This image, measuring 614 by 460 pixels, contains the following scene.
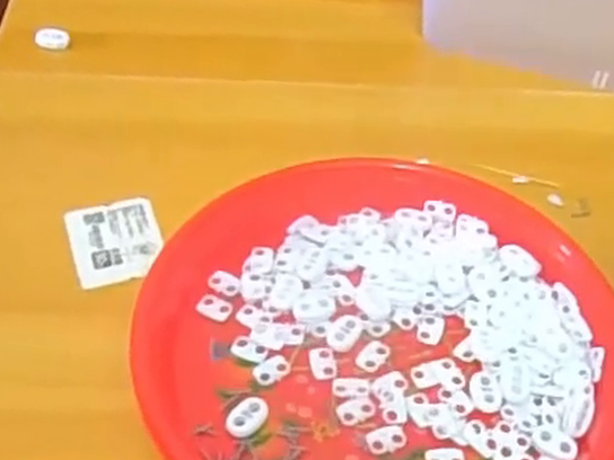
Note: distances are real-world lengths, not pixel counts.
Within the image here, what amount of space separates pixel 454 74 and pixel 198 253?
284 millimetres

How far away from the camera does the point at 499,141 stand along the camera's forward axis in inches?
26.92

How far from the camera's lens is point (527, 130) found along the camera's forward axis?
0.68 meters

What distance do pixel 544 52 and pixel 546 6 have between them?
1.62 inches

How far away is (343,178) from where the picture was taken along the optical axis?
0.53 meters

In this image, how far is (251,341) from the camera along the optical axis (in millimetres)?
455

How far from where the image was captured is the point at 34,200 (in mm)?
566

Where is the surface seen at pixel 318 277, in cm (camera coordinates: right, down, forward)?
(0.7, 2.6, 48.2)

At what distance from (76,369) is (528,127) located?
37.1 centimetres

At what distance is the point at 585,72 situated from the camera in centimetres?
60.7

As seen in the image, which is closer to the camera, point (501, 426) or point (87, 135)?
point (501, 426)

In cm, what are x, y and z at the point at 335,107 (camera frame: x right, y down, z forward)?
(2.2, -9.1, 68.7)

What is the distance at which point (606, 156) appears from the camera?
2.191 ft

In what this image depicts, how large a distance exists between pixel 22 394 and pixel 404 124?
13.59 inches

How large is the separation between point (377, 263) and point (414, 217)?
4.5cm

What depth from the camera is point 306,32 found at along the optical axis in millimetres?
676

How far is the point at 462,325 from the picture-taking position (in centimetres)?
46.9

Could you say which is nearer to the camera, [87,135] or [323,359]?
[323,359]

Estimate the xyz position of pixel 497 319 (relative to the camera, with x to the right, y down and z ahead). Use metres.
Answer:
(0.099, 0.047, 0.467)

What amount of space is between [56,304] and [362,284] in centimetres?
19.6

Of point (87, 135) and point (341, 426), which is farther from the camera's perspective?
point (87, 135)
